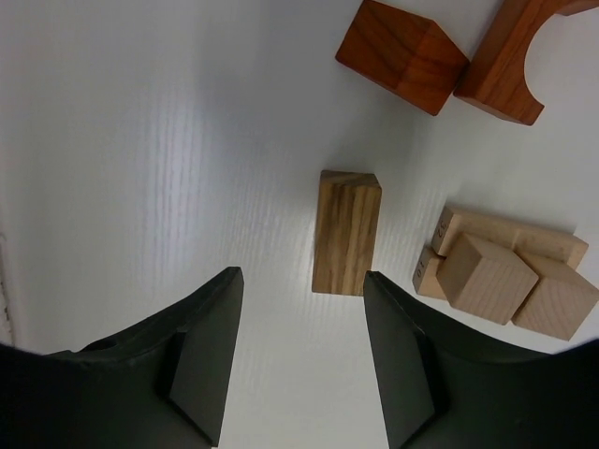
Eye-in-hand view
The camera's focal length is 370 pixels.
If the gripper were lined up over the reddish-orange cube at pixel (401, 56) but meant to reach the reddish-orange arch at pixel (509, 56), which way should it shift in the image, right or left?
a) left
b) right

b

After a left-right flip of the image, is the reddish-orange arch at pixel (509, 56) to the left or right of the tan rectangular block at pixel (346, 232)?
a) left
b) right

a

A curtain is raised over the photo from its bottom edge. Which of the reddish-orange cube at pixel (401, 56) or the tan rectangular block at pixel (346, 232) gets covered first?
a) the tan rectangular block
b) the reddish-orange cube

a

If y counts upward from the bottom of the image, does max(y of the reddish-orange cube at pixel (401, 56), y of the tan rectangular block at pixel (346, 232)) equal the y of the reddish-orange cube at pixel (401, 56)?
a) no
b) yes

b

